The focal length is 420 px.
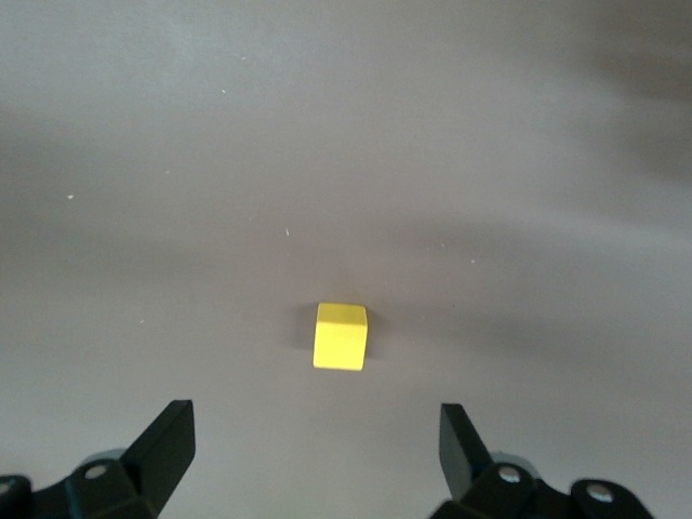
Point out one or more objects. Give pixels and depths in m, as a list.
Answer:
- block (341,336): 0.397 m

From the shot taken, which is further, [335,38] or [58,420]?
[58,420]

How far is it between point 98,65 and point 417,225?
0.328 meters

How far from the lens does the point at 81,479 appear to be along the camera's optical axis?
103 mm

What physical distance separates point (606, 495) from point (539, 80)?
1.201 ft

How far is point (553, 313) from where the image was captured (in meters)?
0.440

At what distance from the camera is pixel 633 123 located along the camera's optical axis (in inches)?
14.91

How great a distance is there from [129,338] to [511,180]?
43.6 cm

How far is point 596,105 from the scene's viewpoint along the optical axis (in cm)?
37.4

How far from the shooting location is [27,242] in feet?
1.405

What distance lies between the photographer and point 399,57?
14.41 inches

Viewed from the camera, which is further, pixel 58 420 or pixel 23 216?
pixel 58 420

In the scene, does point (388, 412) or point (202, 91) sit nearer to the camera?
point (202, 91)

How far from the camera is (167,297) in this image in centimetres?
44.4

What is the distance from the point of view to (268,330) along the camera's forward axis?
17.88 inches

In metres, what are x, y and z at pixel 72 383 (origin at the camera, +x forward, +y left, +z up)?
(0.482, 0.321, -0.142)

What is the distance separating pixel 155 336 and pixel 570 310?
0.449 metres

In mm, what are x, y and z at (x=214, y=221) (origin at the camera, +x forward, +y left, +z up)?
(417, 134, 40)
